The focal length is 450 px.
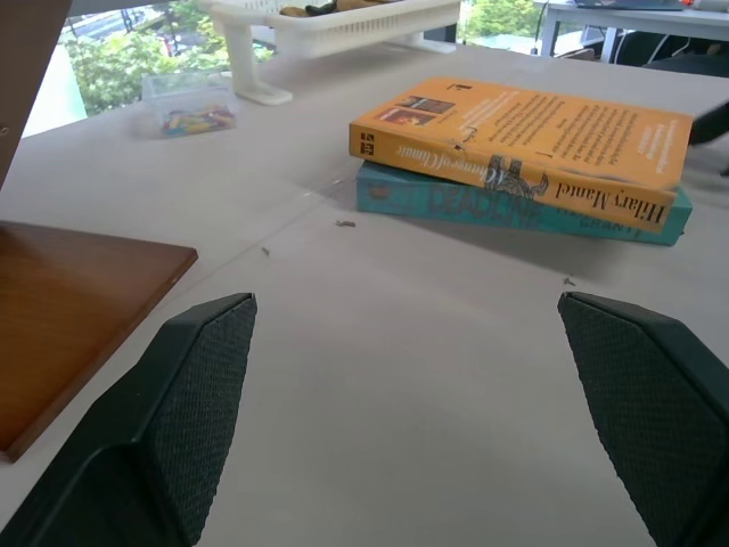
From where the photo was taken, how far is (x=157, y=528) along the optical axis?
0.206 ft

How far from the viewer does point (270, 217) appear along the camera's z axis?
1.161 feet

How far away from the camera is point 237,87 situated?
59.5 cm

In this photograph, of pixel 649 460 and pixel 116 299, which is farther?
pixel 116 299

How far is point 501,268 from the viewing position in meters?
0.298

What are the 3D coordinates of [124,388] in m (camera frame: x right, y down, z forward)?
(-0.034, 0.016, 0.063)

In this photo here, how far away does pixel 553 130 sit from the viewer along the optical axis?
32.2 cm

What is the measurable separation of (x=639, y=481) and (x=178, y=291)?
269 millimetres

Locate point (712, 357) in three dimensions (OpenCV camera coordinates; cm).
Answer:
(5.3, 1.2, 6.7)

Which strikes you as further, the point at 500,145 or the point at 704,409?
the point at 500,145

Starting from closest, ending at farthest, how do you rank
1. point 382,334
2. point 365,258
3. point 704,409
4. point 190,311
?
point 704,409, point 190,311, point 382,334, point 365,258

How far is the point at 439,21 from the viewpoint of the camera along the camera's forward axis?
0.673m

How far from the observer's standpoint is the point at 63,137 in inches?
19.54

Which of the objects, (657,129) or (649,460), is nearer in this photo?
(649,460)

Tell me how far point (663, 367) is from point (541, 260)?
0.250 meters

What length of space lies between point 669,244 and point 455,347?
0.193m

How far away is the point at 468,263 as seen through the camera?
0.994 feet

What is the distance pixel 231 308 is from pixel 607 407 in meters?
0.075

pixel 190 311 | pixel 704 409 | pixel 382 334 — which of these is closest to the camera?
pixel 704 409

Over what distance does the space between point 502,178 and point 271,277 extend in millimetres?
166

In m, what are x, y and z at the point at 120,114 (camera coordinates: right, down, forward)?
(-0.303, -0.205, 0.550)

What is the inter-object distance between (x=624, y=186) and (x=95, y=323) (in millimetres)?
314

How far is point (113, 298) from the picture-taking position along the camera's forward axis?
0.881 ft
